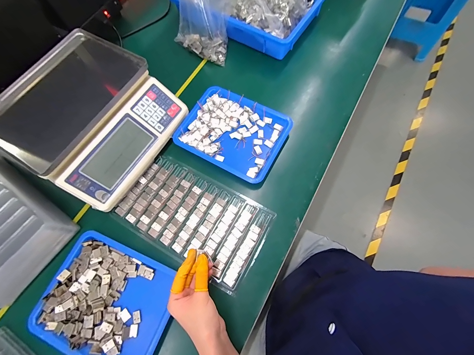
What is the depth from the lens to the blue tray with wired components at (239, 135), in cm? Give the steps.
Opposite edges: (191, 109), (278, 154)
Physical size across the view ~ 21.4 cm
Apparent size = sqrt((278 - 191)**2 + (154 - 109)**2) = 98 px
Focal length ~ 210 px
Depth = focal length * physical size / apparent size = 210 * 21.4 / 98 = 45.9 cm
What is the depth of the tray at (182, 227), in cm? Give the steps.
Opposite edges: (141, 176), (256, 257)
Physical size across the view ~ 27.6 cm
Apparent size = sqrt((256 - 141)**2 + (257 - 176)**2) = 141 px
Depth = focal length * physical size / apparent size = 210 * 27.6 / 141 = 41.1 cm
